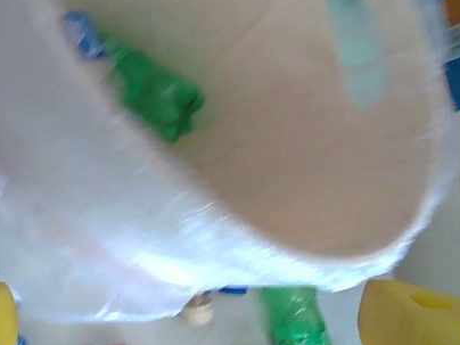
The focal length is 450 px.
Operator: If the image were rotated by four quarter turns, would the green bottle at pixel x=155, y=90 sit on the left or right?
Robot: left
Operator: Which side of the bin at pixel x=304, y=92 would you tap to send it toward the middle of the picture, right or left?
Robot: right
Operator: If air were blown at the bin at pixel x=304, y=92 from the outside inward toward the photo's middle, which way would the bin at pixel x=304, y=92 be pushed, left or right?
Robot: left
